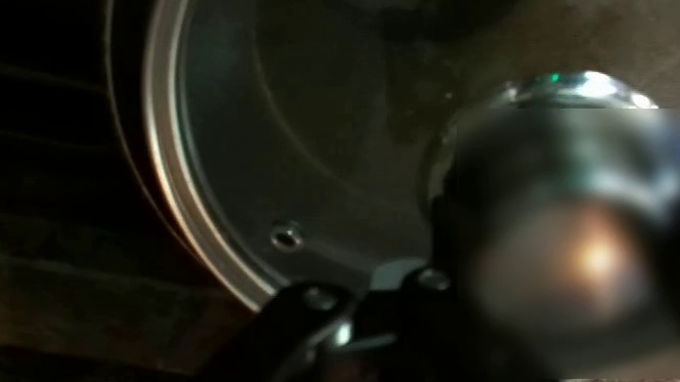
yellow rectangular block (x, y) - Not visible.
lid (x, y) - [336, 60]
